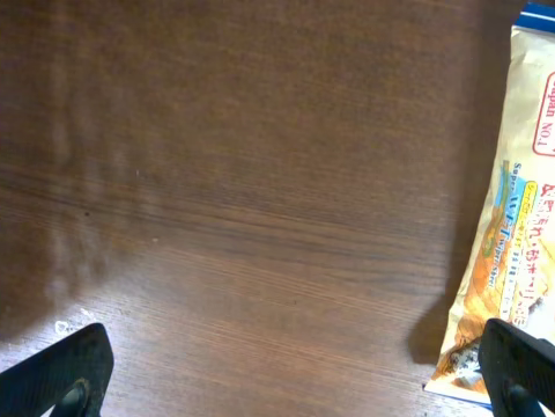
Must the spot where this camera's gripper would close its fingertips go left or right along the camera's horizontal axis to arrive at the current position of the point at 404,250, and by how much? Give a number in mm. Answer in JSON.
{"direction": "right", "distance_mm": 76}

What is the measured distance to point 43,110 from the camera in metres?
0.256

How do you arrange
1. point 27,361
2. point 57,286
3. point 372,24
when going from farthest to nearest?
1. point 57,286
2. point 372,24
3. point 27,361

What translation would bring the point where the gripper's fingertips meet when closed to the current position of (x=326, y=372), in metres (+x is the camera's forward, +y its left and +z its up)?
(0.165, -0.030, -0.080)

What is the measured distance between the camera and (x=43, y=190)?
0.268 metres

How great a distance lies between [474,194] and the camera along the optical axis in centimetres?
21.9

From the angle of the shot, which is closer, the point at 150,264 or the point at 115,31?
the point at 115,31

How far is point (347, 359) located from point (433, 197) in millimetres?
124

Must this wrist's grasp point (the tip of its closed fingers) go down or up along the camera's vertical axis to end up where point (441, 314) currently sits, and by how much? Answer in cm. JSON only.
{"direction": "down", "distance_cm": 3.5}

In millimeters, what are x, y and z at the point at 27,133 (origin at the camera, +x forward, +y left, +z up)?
(261, 169, 50)

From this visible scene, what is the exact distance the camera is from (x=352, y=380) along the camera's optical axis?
258 mm

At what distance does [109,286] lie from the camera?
275 mm

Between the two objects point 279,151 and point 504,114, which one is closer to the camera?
point 504,114

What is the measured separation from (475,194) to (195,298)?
196 millimetres

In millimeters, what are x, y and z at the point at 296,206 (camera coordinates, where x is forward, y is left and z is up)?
(240, -12, 1)

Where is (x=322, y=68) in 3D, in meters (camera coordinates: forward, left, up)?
(0.220, -0.026, 0.082)

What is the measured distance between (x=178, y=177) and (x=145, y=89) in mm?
59

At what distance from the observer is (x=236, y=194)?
0.245 metres

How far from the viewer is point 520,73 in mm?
180

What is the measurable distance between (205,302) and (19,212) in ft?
0.485

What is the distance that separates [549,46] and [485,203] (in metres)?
0.088

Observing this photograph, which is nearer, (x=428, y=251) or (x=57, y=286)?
(x=428, y=251)

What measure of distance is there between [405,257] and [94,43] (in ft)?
0.780

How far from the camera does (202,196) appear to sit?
249mm

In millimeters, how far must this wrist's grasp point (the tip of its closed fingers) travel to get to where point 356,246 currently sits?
151

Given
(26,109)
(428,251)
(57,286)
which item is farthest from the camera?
(57,286)

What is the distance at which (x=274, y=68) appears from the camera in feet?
0.737
